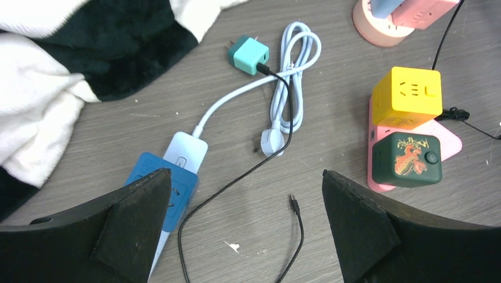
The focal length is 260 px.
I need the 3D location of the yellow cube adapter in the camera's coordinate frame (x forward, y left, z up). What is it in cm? (30.1, -18.5, 4.4)
